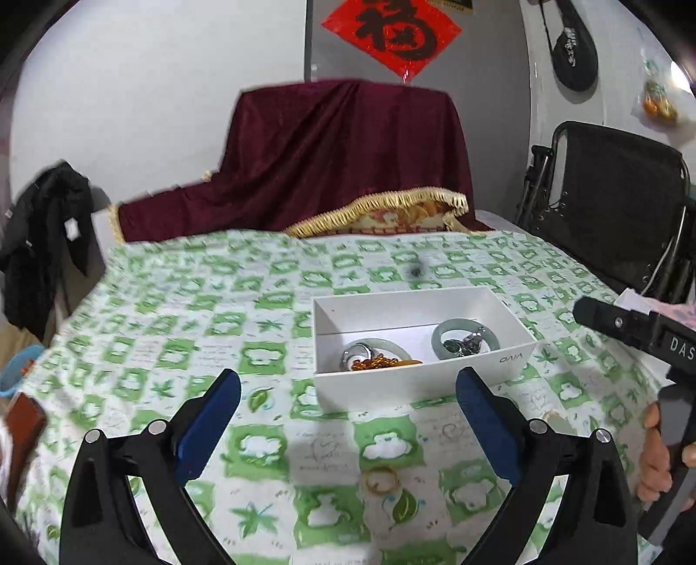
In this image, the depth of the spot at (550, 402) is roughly 0.18 m.
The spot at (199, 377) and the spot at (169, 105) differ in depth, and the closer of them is the spot at (199, 377).
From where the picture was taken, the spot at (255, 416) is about 0.18 m away.
